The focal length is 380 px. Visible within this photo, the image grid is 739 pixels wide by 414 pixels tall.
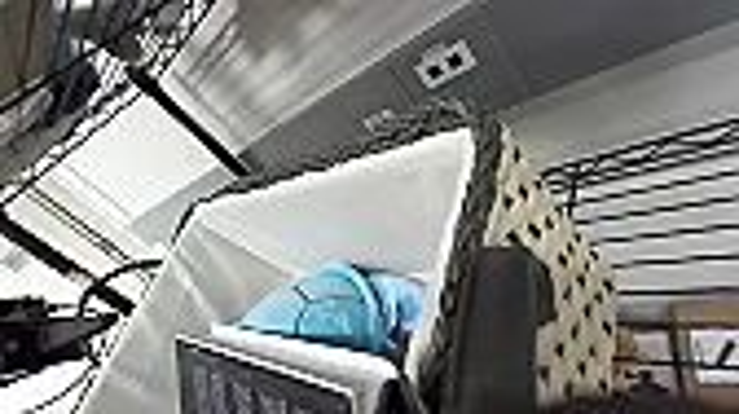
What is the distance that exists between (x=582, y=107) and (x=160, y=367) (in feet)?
1.84

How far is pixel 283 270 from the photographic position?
0.48 m

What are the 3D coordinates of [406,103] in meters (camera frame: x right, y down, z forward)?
(0.063, -0.139, 0.499)

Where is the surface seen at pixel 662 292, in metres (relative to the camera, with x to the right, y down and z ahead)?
(0.452, 0.123, 0.568)

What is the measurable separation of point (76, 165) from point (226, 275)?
1.14 metres

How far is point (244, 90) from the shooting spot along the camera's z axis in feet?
2.26

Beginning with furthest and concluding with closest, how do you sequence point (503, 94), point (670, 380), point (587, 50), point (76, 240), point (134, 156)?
point (76, 240) > point (134, 156) > point (670, 380) > point (503, 94) > point (587, 50)

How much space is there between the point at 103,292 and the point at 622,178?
773 mm

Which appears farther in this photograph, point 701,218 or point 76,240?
point 76,240

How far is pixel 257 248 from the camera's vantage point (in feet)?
1.50

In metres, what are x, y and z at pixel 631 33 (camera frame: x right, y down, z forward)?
(0.244, -0.159, 0.341)

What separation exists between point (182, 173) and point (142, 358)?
2.134 feet

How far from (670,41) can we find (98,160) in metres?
1.34

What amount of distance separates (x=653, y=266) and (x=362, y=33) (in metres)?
0.55

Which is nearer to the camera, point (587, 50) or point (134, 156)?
point (587, 50)

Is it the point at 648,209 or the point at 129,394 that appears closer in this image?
the point at 129,394

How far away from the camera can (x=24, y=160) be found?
18.37 inches

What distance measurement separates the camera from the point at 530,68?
398 mm

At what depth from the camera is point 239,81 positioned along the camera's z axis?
0.68 metres

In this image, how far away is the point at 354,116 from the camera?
1.846 feet

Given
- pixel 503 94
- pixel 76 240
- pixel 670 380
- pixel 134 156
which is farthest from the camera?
pixel 76 240

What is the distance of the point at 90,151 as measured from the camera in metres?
1.13

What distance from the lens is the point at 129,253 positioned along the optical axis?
2.44 m
